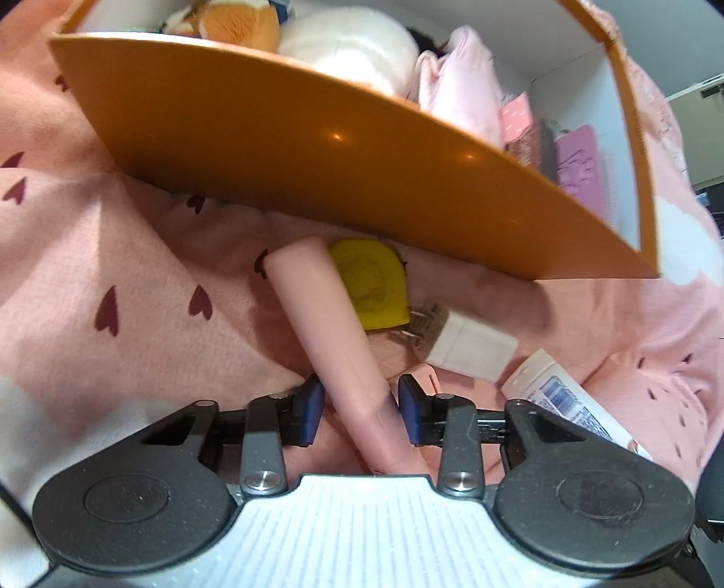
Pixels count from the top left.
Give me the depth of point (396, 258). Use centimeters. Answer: 18.4 cm
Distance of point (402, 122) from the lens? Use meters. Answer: 0.081 m
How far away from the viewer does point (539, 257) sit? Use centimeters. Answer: 17.9 cm
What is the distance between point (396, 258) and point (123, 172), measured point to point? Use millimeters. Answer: 151 mm
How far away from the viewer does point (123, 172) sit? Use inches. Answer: 4.8 in
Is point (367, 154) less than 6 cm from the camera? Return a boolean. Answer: False
